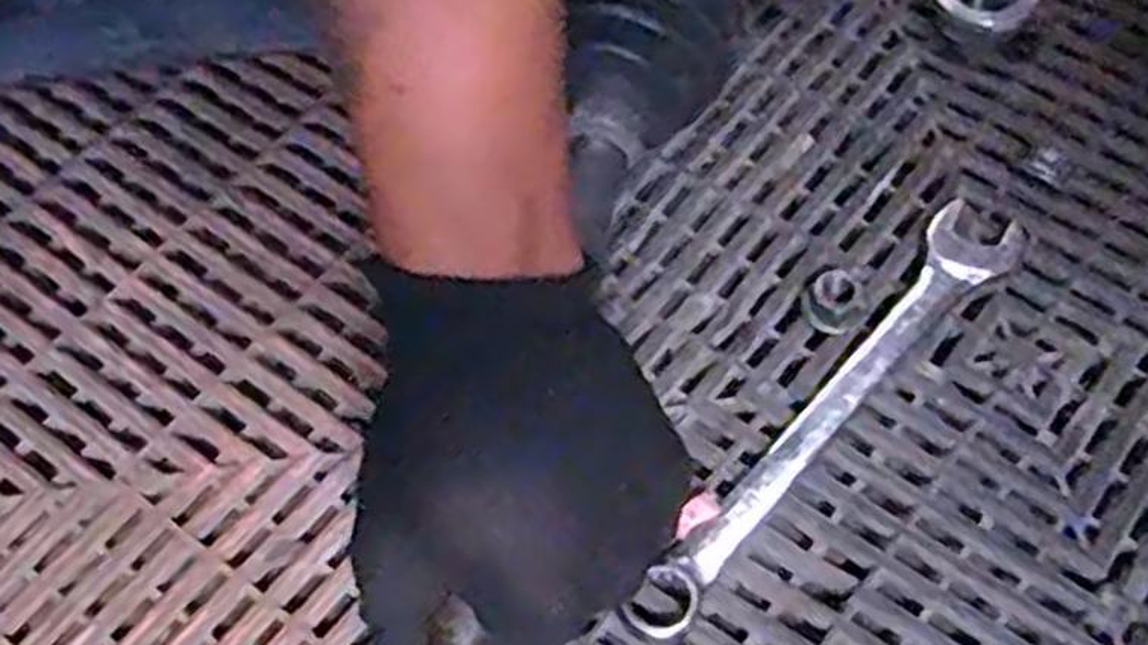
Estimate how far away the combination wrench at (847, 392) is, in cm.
40.5
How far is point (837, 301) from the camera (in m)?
0.409
